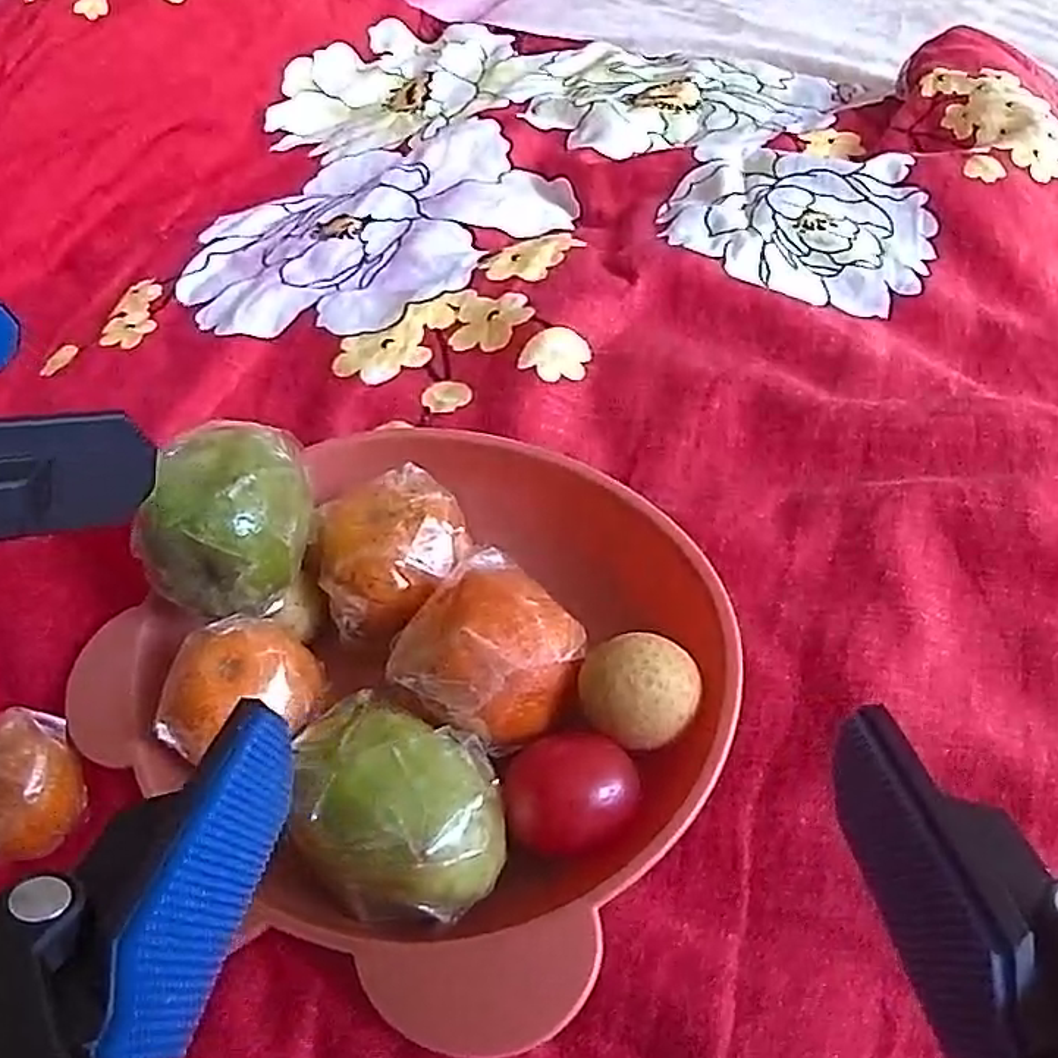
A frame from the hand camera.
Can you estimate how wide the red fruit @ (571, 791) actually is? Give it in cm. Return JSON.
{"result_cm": 2.8}

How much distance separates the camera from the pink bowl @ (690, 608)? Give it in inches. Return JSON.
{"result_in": 7.9}

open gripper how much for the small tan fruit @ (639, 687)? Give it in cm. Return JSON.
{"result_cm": 2.6}

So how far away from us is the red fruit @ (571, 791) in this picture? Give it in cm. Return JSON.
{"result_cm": 17.2}

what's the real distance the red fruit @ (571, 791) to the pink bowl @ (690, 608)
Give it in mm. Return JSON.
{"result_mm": 51}

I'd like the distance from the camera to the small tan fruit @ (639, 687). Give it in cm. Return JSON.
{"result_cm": 18.2}

